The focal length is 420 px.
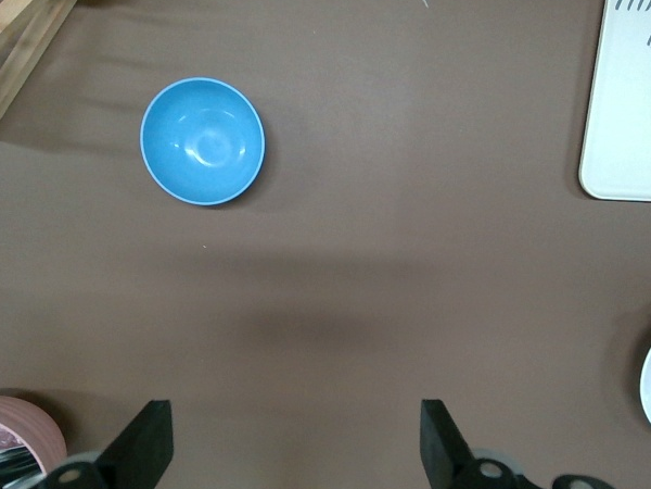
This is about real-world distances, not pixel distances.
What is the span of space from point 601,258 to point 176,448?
0.622m

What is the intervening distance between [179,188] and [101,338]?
23.6 centimetres

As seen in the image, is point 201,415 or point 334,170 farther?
point 201,415

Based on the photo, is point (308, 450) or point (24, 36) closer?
point (24, 36)

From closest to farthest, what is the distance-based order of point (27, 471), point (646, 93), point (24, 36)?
point (24, 36)
point (646, 93)
point (27, 471)

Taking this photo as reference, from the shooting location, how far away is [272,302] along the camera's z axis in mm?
540

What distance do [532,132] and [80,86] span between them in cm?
54.2

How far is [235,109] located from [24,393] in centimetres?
47.4

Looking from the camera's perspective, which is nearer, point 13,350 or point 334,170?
point 334,170

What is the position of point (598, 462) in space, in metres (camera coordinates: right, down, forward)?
(0.386, 0.308, 0.586)

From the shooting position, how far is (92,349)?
1.797 ft

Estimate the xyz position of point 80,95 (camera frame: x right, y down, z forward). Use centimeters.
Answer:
(-29.0, -17.7, 49.4)

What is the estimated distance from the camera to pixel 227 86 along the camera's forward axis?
1.466ft

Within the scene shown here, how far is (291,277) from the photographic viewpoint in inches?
21.07

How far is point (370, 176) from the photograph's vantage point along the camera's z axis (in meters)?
0.515

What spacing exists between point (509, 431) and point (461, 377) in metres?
0.109

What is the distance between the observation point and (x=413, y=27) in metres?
0.487

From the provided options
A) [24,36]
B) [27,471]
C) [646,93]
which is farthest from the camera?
[27,471]

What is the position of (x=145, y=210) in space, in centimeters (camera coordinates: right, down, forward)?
(-22.2, -4.2, 51.8)

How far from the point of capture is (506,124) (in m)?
0.507

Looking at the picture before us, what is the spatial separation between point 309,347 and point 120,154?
335mm

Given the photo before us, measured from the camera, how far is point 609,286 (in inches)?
21.39

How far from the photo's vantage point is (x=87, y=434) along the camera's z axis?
56.8 cm
